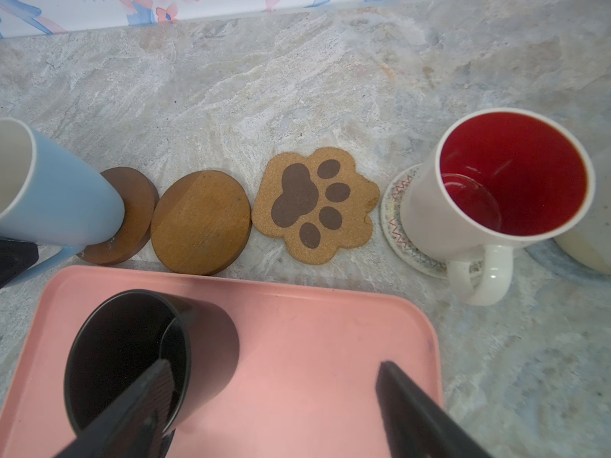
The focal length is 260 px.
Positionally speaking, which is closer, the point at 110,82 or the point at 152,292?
the point at 152,292

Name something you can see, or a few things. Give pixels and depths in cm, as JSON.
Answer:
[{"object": "red-lined white mug", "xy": [498, 178], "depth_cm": 23.0}, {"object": "pale blue mug", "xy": [30, 186], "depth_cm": 15.6}]

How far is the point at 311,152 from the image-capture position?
28.5cm

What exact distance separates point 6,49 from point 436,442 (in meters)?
0.71

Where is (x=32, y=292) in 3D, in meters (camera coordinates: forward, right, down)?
(0.251, -0.306, 0.067)

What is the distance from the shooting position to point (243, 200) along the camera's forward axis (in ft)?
0.85

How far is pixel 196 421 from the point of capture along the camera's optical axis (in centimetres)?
21.0

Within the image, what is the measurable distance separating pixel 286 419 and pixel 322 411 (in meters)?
0.03

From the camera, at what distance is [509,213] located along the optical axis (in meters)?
0.23

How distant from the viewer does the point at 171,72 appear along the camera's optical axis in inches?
13.12

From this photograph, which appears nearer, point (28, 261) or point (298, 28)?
point (28, 261)

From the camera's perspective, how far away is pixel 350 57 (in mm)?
321

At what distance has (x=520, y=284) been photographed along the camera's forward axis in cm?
23.8

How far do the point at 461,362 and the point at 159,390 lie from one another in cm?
22.8

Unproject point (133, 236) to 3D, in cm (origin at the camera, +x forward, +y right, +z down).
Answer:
(25.3, -18.4, 0.7)

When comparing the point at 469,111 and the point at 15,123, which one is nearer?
the point at 15,123

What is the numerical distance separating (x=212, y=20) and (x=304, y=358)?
0.43 metres

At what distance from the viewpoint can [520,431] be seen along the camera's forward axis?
208mm
